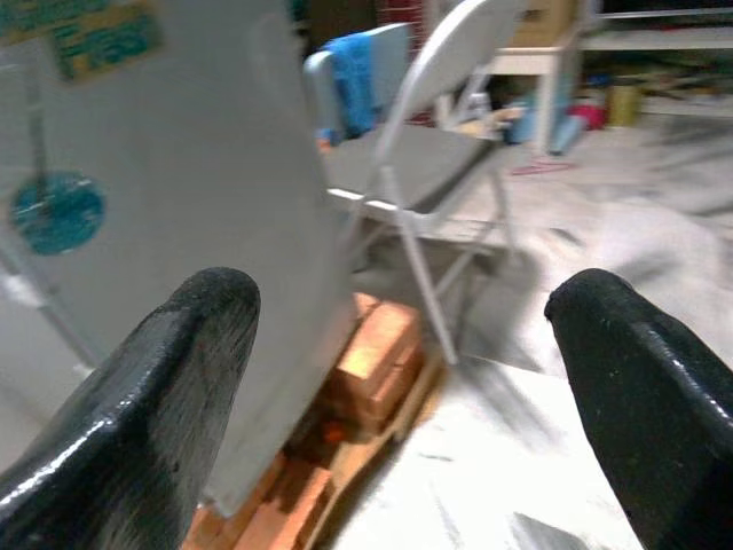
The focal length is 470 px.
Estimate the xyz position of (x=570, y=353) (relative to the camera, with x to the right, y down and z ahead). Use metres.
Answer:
(0.043, 0.017, 0.095)

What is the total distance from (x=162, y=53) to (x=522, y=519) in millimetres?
874

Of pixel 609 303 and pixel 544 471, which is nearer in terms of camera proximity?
pixel 609 303

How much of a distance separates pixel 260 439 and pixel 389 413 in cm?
32.3

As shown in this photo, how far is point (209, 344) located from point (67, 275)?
39.7 centimetres

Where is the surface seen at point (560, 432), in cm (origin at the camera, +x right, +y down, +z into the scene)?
(38.7, 31.9, 90.5)

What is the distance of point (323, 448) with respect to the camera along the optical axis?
3.131ft

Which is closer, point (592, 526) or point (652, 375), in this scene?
point (652, 375)

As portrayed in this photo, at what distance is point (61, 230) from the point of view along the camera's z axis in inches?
15.24

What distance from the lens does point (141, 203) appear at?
450 millimetres

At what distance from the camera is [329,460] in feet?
3.065

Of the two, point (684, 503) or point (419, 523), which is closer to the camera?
point (684, 503)

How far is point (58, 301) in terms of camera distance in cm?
39.7

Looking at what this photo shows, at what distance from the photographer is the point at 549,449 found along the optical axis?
883 mm

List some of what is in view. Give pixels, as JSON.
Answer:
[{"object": "fridge door", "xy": [139, 228]}]

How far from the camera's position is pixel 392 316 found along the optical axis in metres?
0.958

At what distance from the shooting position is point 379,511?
2.775ft

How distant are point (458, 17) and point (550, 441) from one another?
77.9 centimetres
